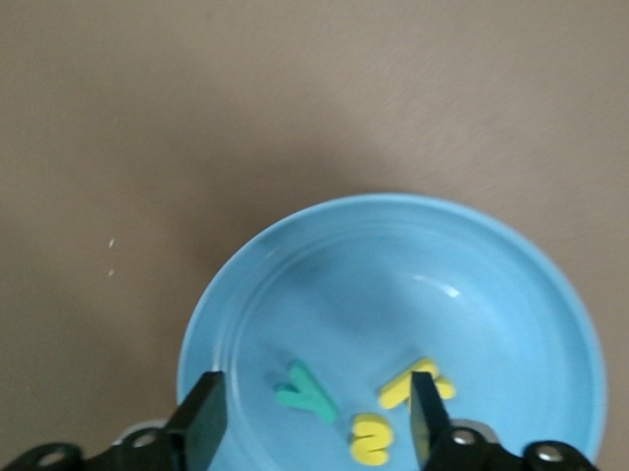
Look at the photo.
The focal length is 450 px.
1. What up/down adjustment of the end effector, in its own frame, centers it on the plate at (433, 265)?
up by 37 millimeters
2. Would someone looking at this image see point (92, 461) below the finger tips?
yes
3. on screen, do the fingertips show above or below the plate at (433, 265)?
below
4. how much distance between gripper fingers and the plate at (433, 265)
83 millimeters
